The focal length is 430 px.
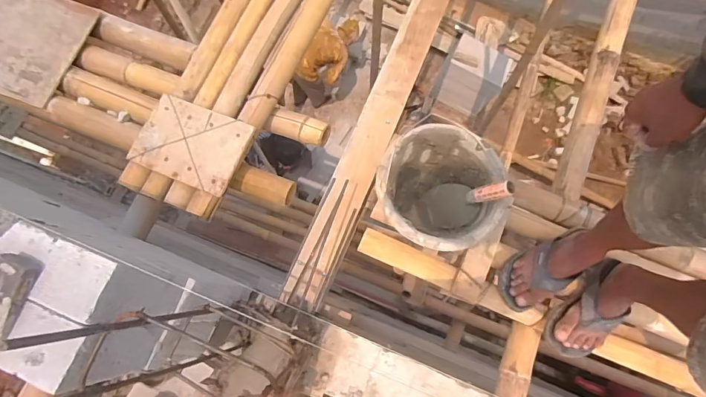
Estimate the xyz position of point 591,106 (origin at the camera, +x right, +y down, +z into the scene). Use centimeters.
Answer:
(61.0, -23.5, 110.9)

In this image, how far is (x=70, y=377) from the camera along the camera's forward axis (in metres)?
0.469

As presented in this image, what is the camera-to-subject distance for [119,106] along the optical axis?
107.6 cm

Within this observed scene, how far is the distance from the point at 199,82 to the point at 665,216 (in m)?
0.930

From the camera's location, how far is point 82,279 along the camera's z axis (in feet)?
1.582

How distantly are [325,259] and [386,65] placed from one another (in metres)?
0.573

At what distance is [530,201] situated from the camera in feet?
3.306

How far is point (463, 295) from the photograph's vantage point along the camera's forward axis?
0.950 m

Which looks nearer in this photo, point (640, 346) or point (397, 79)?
point (640, 346)

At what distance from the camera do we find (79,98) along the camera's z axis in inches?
42.52

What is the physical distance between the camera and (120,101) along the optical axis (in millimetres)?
1069

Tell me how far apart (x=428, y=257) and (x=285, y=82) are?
52.0 cm

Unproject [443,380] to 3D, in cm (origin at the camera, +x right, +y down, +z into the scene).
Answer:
(21.1, 42.4, 101.2)

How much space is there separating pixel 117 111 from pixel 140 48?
0.587 ft

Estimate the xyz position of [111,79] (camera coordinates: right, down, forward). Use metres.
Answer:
(-0.613, -0.303, 1.101)

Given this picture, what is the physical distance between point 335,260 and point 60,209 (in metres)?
0.638

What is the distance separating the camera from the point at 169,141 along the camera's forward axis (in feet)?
3.097

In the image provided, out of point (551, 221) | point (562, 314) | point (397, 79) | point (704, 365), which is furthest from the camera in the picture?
point (397, 79)

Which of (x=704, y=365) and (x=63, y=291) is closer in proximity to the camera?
(x=63, y=291)

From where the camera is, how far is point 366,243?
989 mm

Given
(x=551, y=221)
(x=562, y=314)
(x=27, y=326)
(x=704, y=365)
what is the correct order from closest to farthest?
(x=27, y=326) < (x=704, y=365) < (x=562, y=314) < (x=551, y=221)

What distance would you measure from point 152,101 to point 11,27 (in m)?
0.419

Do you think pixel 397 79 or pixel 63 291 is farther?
pixel 397 79
